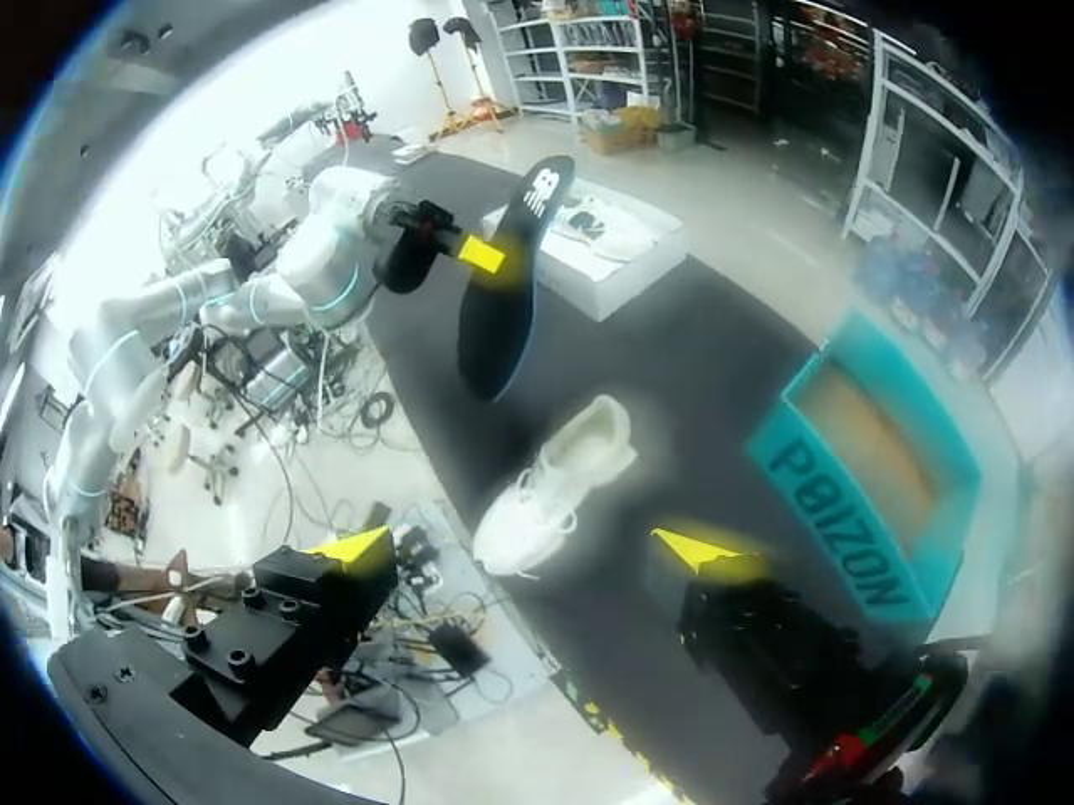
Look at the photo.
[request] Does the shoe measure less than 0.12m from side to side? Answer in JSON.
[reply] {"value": true}
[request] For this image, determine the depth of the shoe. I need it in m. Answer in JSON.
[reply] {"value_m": 0.407}
